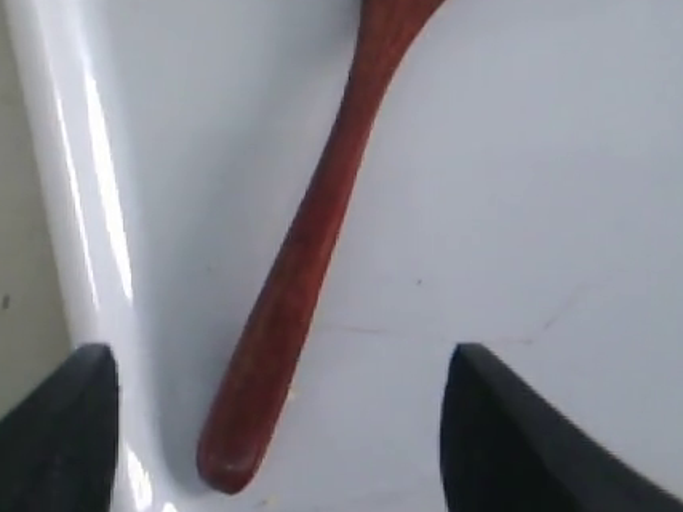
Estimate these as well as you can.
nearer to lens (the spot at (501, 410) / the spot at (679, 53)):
spot at (501, 410)
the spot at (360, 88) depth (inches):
7
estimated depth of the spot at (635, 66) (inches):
8
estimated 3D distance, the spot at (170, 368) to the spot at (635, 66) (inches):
5
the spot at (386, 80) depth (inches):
7
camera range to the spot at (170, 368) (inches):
7
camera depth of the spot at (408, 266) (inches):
8
